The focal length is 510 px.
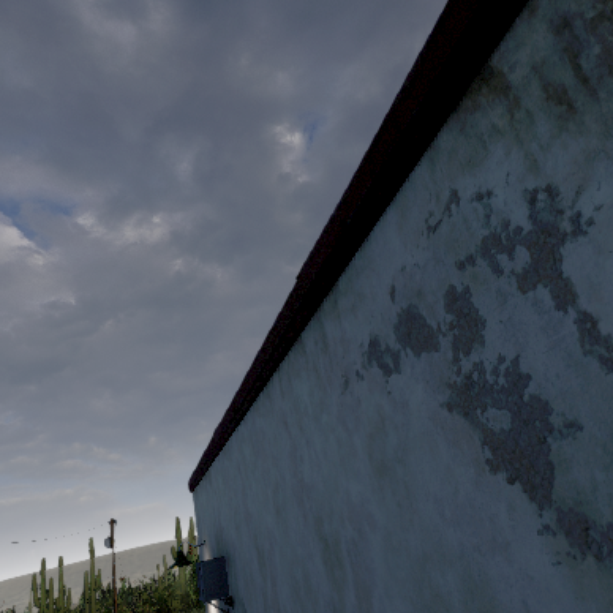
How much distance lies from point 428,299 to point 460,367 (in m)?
0.34

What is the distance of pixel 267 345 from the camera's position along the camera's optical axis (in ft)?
14.8

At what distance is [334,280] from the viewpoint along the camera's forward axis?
3.13 metres

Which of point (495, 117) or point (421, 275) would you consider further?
point (421, 275)

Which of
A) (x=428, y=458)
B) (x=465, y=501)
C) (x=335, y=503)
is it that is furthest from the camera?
(x=335, y=503)

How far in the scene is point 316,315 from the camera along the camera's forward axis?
3532 millimetres

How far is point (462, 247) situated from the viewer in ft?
6.42

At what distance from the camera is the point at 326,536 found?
3.68 metres

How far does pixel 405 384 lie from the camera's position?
8.05ft

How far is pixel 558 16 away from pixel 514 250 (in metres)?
0.71

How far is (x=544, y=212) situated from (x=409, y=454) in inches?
54.2

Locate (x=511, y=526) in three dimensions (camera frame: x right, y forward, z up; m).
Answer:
(0.74, 1.82, -0.79)

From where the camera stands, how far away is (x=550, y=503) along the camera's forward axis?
164 centimetres

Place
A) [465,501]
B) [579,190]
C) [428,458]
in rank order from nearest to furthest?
[579,190], [465,501], [428,458]

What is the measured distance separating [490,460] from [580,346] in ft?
2.09

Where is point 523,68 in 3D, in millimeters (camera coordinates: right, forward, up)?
(702, 1585, 767)

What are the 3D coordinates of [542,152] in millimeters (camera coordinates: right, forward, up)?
(739, 1543, 482)

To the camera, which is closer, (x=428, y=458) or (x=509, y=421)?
(x=509, y=421)

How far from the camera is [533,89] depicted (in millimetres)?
1556

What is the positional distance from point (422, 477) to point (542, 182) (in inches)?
57.1

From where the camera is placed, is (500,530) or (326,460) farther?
(326,460)

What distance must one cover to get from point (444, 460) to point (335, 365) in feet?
3.91

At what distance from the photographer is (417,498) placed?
7.96ft
